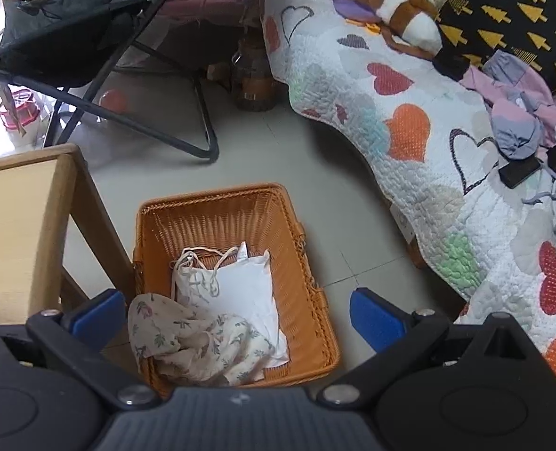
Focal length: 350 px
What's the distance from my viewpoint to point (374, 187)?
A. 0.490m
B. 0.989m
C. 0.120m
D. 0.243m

B. 0.989m

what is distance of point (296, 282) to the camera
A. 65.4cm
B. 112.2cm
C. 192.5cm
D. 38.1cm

A. 65.4cm

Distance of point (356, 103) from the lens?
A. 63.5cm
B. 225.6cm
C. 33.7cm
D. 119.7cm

A. 63.5cm

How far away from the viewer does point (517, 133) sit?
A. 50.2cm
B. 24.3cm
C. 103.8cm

A. 50.2cm

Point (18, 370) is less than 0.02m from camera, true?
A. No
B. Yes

A. No

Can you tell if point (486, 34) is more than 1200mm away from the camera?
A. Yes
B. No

B. No

